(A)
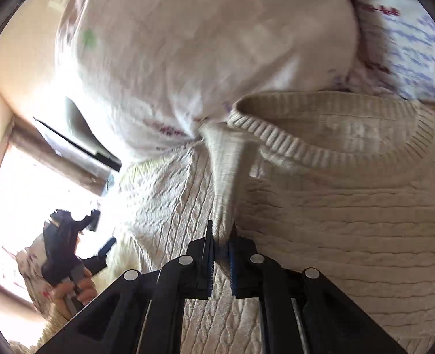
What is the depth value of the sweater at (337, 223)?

7.8 centimeters.

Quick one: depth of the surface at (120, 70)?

11.7 centimeters.

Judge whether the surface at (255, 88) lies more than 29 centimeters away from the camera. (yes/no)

No.

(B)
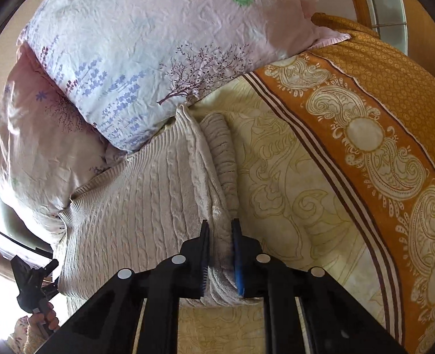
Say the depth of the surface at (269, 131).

16.1 centimeters.

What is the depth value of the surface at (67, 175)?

25.7 centimeters.

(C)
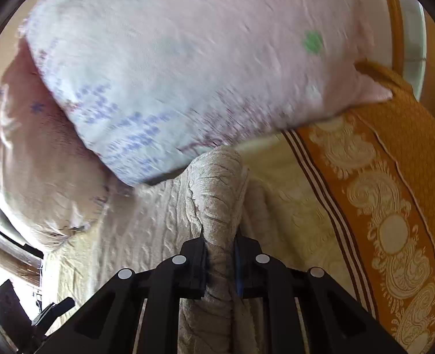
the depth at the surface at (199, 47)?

10.4 centimeters.

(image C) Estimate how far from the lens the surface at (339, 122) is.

16.7 centimeters.

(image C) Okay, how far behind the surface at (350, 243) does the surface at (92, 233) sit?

17.4 centimeters.

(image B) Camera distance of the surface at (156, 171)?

20.1 centimeters.

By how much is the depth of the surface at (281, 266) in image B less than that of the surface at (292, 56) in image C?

4.0 centimeters.

